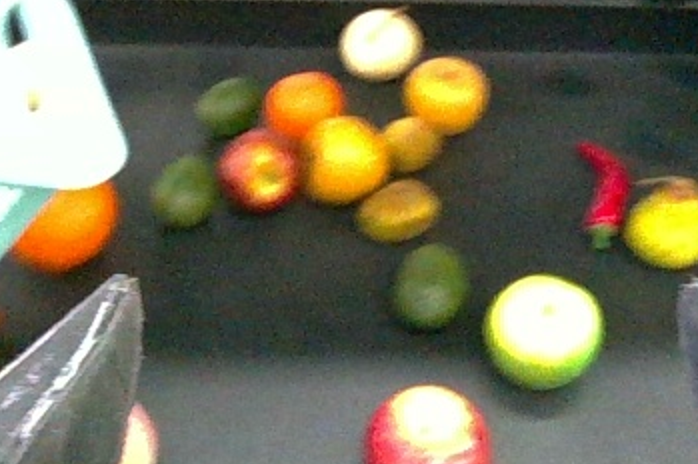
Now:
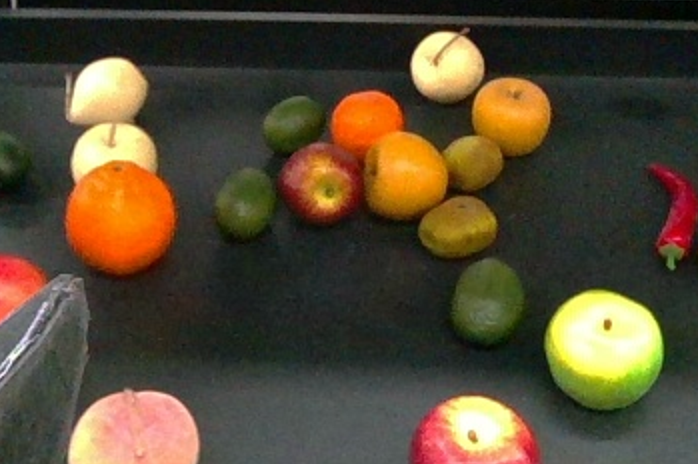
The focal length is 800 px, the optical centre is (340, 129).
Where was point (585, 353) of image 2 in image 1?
[526, 338]
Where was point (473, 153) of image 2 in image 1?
[411, 135]
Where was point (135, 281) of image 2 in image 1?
[73, 276]
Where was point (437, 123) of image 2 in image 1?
[372, 102]
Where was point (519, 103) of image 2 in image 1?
[454, 83]
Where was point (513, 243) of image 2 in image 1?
[450, 225]
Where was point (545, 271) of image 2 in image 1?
[482, 252]
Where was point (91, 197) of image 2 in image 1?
hidden
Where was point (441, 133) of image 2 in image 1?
[377, 114]
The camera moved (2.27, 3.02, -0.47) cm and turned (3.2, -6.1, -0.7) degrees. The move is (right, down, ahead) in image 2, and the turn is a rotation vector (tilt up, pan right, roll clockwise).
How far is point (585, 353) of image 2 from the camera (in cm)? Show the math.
In image 1: (526, 338)
Lens distortion: small
Without the rotation = (526, 338) rotated by (-3.2, 6.1, 0.7) degrees = (619, 397)
Disparity in y = 397 - 353 = 44 px
Pixels from centre = 397 - 129 = 268 px
Depth = (focal length · move down - pixels from centre · move ahead) / disparity = (800 · 3.02 - 268 · (-0.47)) / 44 = (2416 - (-125.96)) / 44 = 2541.96 / 44 = 57.8 cm
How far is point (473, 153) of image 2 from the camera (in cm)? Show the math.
In image 1: (411, 135)
Lens distortion: small
Without the rotation = (411, 135) rotated by (-3.2, 6.1, 0.7) degrees = (498, 182)
Disparity in y = 182 - 153 = 29 px
Pixels from centre = 182 - 129 = 53 px
Depth = (focal length · move down - pixels from centre · move ahead) / disparity = (800 · 3.02 - 53 · (-0.47)) / 29 = (2416 - (-24.91)) / 29 = 2440.91 / 29 = 84.2 cm
